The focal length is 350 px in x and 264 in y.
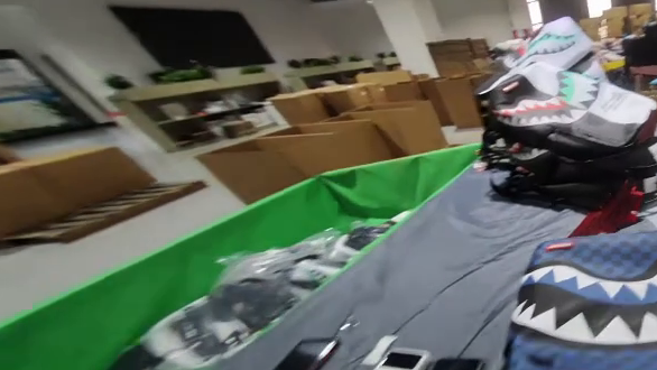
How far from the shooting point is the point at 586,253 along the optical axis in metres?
0.451

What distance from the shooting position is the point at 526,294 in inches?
18.01

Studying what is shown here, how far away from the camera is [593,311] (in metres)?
0.348

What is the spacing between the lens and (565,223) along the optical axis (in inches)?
31.11

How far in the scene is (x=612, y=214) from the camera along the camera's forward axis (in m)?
0.693

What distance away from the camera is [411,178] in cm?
252.2

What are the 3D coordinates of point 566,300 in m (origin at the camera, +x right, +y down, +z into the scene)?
(0.252, 0.197, 0.386)

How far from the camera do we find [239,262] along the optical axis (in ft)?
6.893

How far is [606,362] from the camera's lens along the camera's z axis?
0.268 meters

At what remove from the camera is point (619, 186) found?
27.08 inches

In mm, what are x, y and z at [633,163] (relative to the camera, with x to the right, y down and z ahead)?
(628, -95, 667)
